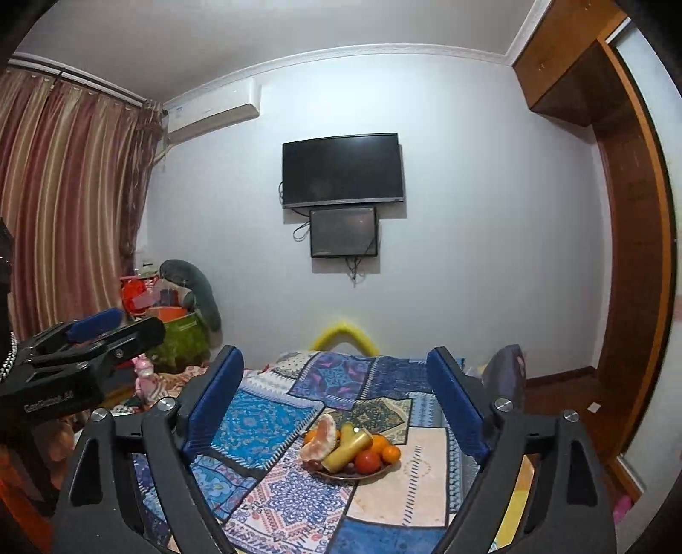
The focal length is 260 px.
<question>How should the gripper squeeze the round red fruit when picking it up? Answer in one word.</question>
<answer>Gently</answer>
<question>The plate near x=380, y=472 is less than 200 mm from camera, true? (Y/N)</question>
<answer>N</answer>
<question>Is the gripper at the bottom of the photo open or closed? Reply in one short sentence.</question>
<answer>The gripper is open.</answer>
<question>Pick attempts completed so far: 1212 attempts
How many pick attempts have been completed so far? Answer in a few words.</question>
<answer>1212 attempts</answer>
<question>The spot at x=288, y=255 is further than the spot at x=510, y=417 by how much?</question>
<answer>about 1593 mm</answer>
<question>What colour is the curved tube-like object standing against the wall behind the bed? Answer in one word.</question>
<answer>Yellow</answer>
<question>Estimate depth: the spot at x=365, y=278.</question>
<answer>about 1587 mm</answer>
